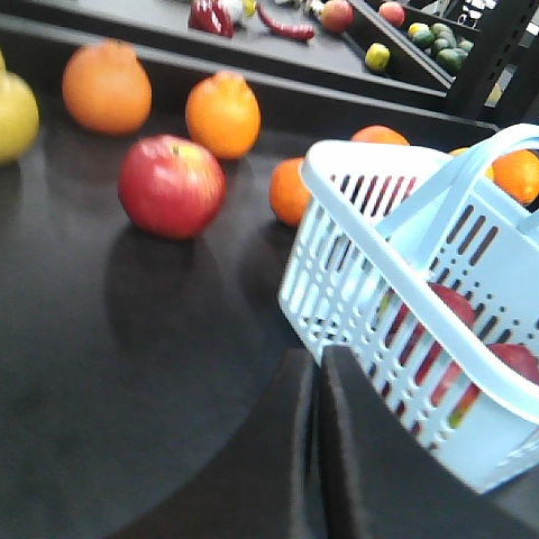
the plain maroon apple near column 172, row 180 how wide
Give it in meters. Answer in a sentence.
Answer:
Width-wise, the plain maroon apple near column 172, row 180 comes in at 0.093 m.
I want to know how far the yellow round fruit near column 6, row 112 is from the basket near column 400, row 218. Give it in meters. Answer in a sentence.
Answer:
The yellow round fruit near column 6, row 112 and the basket near column 400, row 218 are 0.377 m apart.
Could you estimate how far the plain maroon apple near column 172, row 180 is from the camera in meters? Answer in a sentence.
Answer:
From the lens, the plain maroon apple near column 172, row 180 is about 0.486 m away.
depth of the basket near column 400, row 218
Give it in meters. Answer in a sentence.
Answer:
The distance from the camera to the basket near column 400, row 218 is 0.351 m.
